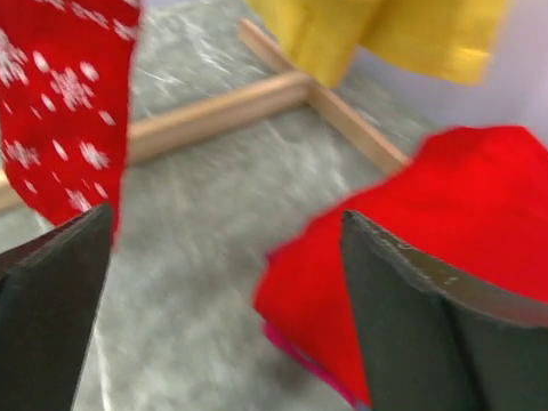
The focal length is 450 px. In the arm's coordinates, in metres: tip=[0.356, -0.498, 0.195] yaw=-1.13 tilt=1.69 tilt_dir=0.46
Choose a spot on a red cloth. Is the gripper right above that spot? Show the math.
Red cloth: pixel (485, 199)
Where the gripper would land: (191, 398)
Gap right in the image: about 0.212 m
Gap up in the image: about 0.140 m
Image right, in the arm's axes = (cos(yaw), sin(yaw)) = (cos(-1.13), sin(-1.13)) = (0.427, -0.904)
Image up, in the arm's axes = (-sin(yaw), cos(yaw)) = (0.904, 0.427)
Move = gap right * image right + gap up * image up = 0.212 * (0.427, -0.904) + 0.140 * (0.904, 0.427) = (0.217, -0.132) m
Target = tip + move = (0.356, -0.498) + (0.217, -0.132) = (0.573, -0.630) m
Distance to move = sqrt(0.217^2 + (-0.132)^2) = 0.254 m
Lined up (within 0.02 m)? 0.254 >= 0.02, so no
